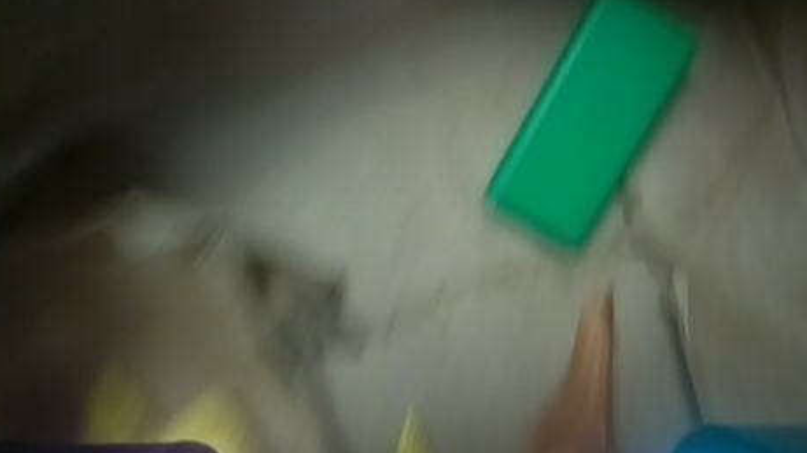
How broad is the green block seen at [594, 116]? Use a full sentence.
In reality, the green block seen at [594, 116] is 3.3 centimeters wide.

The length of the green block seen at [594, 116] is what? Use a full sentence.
At full length, the green block seen at [594, 116] measures close to 7.1 centimeters.

